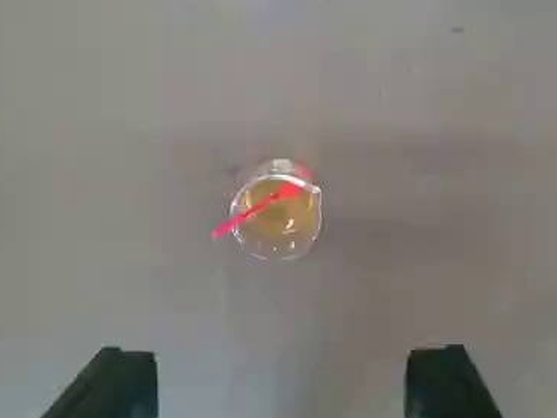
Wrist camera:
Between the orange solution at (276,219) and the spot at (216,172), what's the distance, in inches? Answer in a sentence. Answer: Measured in 3D, the distance from the orange solution at (276,219) to the spot at (216,172) is 3.6 inches.
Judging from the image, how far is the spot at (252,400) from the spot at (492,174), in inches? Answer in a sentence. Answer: Measured point to point, the spot at (252,400) and the spot at (492,174) are 14.2 inches apart.
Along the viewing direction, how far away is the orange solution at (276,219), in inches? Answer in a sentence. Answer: The distance from the camera to the orange solution at (276,219) comes out to 21.3 inches.
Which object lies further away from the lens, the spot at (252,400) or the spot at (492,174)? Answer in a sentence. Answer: Of the spot at (252,400) and the spot at (492,174), the one sitting further away is the spot at (252,400).
